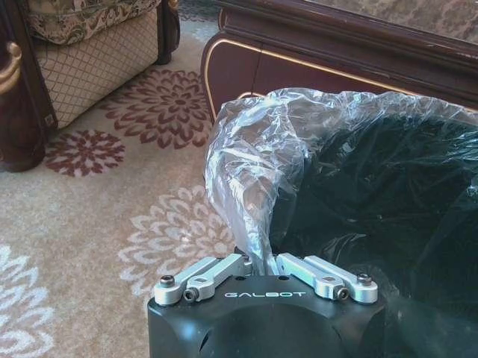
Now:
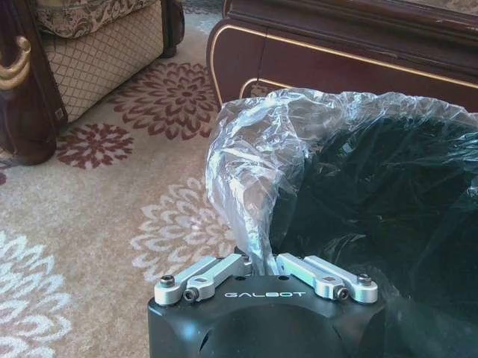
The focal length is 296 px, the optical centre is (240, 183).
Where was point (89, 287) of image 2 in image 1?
[73, 301]
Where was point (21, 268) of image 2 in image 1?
[3, 280]
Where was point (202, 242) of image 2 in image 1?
[192, 254]
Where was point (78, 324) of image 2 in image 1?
[60, 340]
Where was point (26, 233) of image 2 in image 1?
[10, 243]
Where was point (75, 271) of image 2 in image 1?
[59, 283]
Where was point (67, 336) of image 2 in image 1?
[49, 353]
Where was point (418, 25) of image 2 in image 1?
[410, 48]
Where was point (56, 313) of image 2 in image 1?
[38, 329]
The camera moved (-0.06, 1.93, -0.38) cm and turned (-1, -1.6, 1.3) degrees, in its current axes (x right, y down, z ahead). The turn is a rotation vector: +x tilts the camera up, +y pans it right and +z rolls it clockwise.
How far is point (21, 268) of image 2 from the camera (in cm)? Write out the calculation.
Match in image 1: (3, 280)
Lens distortion: small
Corrected for the turn = (3, 280) rotated by (1, 1.6, -1.3) degrees = (20, 277)
Shift in y = 277 - 268 = 9 px, too small to triangulate
Depth by eye ~ 61.0 cm
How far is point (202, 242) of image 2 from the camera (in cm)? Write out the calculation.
Match in image 1: (192, 254)
Lens distortion: small
Corrected for the turn = (192, 254) rotated by (1, 1.6, -1.3) degrees = (202, 249)
Shift in y = 249 - 242 = 7 px, too small to triangulate
Depth by eye ~ 71.4 cm
